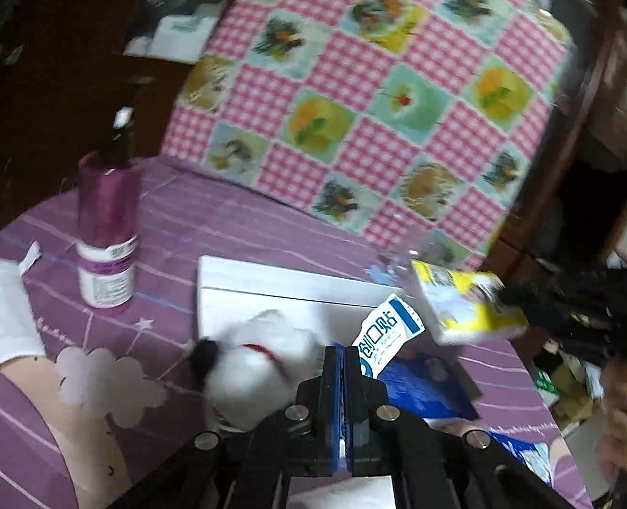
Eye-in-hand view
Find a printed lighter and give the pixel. No printed lighter in view, so I can't say.
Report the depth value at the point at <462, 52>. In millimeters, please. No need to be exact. 373 mm from the camera.
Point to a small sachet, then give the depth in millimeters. <384, 336>, 135 mm
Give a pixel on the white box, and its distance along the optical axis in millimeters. <256, 288>, 312 mm
